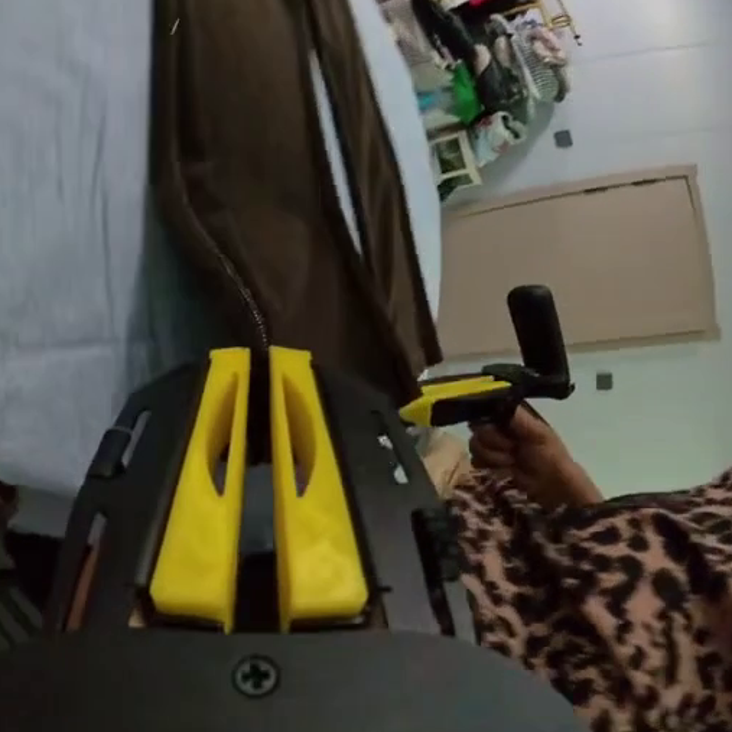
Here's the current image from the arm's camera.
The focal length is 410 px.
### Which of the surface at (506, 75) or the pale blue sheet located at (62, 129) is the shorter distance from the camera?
The pale blue sheet located at (62, 129)

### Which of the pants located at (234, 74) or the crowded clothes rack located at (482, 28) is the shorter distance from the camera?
The pants

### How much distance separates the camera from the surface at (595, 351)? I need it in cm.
Approx. 271.6 centimeters

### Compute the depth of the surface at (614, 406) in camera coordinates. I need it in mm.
Approx. 2759 millimeters

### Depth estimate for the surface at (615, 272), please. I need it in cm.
Approx. 247.2 centimeters

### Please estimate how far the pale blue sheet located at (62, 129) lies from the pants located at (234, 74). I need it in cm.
Approx. 22.3 centimeters

